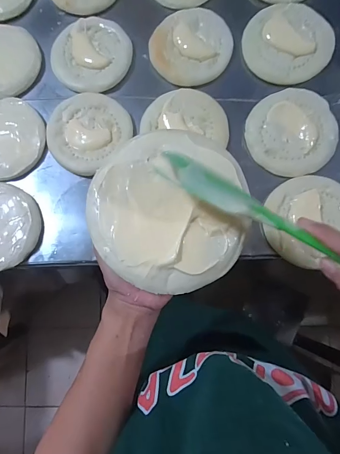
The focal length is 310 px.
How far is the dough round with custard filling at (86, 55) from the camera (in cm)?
56.6
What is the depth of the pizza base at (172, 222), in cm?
27.8
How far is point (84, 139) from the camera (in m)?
0.541
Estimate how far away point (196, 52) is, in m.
0.550
